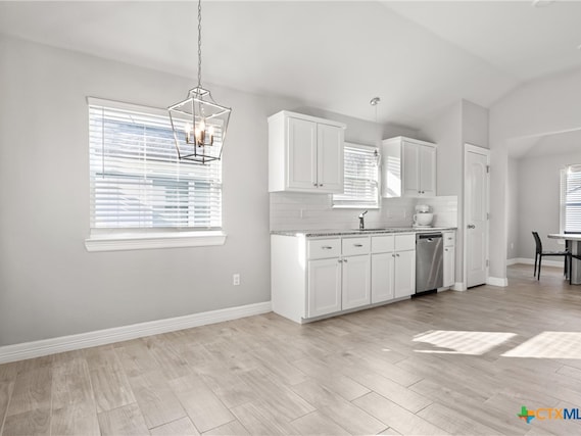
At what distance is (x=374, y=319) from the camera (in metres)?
3.94

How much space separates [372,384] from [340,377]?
8.8 inches

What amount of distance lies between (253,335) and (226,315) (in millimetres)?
580

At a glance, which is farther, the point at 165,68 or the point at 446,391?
the point at 165,68

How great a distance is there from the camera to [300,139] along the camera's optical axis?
405 centimetres

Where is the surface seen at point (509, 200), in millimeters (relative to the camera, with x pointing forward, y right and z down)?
(8287, 4941, -392)

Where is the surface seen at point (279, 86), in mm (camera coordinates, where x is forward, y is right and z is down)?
(4053, -130, -1493)

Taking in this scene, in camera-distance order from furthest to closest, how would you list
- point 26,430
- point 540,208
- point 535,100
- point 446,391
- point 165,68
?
point 540,208 > point 535,100 > point 165,68 > point 446,391 > point 26,430

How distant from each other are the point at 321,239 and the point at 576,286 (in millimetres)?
4821

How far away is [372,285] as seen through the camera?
4304 mm

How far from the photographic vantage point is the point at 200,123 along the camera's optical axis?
2111mm

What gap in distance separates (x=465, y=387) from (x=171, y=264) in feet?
8.71

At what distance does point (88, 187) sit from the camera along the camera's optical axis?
120 inches

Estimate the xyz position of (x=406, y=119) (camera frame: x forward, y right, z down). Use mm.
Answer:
(5581, 1789, -1510)

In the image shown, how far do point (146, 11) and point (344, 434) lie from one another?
3.27 metres

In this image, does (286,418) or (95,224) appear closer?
(286,418)

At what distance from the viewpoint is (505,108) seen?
5768mm

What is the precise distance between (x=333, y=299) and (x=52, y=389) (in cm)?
261

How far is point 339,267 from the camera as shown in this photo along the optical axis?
13.1ft

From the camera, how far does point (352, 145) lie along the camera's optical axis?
502cm

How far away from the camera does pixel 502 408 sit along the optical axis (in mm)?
2146

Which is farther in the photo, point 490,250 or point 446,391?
point 490,250

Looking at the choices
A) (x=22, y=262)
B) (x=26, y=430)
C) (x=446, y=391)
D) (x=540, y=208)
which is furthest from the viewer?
(x=540, y=208)
